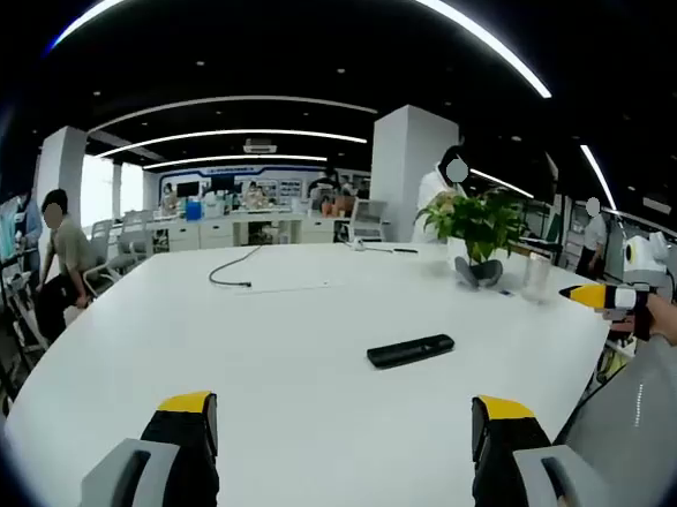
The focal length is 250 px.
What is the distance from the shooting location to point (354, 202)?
115.22 inches

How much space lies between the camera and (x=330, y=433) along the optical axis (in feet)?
0.651

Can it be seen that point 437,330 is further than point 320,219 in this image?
No

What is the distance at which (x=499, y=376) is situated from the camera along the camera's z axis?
0.272 meters

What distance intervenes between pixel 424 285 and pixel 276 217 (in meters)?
2.616

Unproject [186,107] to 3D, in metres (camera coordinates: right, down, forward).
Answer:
(-2.351, -2.319, 2.725)

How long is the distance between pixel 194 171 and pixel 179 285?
546.6cm

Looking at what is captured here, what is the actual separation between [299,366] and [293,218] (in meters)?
2.693

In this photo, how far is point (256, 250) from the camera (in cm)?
100.8

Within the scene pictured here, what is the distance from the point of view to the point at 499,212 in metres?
0.653

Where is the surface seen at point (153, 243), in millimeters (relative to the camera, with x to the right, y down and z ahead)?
(-2224, -178, 2324)

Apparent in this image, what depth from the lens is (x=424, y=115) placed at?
2861 mm

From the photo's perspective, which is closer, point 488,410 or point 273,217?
point 488,410

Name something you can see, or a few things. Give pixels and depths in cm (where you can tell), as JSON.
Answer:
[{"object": "big white bench", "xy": [313, 361], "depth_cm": 32.3}, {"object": "black cable", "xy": [211, 278]}, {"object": "green plant", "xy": [474, 227], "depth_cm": 69.3}, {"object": "black remote control", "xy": [412, 350], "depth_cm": 33.3}]

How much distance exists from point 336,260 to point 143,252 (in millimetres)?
2476

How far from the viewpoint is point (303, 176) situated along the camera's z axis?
17.178 feet

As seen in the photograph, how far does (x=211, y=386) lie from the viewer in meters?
0.246

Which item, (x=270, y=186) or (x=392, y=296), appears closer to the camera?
(x=392, y=296)
